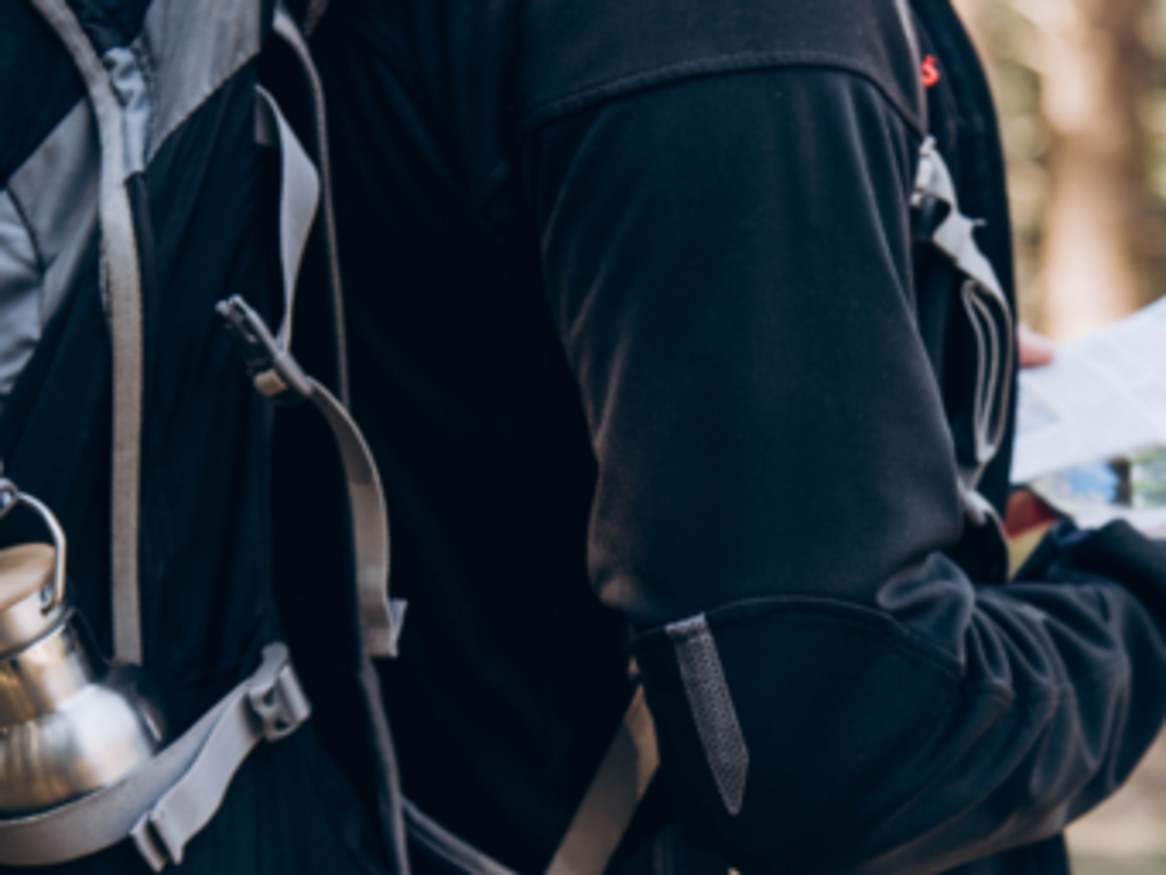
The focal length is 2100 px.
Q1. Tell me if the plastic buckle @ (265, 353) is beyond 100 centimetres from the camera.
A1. No.

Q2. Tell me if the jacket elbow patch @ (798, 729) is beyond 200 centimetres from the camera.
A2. No.

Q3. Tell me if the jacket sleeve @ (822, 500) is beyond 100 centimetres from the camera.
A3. No.

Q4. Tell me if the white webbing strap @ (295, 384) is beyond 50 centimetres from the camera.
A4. Yes.

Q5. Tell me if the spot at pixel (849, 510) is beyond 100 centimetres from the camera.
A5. No.

